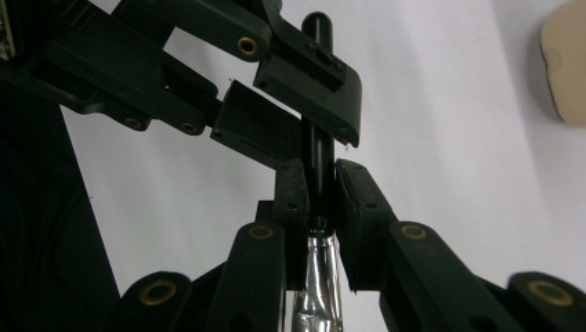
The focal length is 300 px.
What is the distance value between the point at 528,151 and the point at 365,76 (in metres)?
0.123

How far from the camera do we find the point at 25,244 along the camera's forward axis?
29.6 centimetres

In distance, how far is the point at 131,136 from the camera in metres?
0.199

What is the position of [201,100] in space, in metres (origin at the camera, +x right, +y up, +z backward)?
(-0.034, 0.025, -0.113)

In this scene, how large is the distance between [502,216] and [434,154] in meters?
0.065

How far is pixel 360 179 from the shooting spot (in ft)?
0.284

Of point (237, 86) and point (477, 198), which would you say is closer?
point (237, 86)

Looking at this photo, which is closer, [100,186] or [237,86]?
[237,86]

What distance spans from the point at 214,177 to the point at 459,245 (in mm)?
174

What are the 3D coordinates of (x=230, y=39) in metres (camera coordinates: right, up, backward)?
(-0.017, 0.034, -0.080)

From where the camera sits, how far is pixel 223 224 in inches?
7.96

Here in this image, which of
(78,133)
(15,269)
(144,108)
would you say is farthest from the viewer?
(15,269)

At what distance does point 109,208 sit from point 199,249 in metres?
0.066

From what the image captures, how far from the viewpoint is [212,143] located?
200 mm

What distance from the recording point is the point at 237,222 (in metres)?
0.202

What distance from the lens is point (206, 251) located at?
203 millimetres

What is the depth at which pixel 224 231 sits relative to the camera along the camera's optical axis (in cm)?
20.2
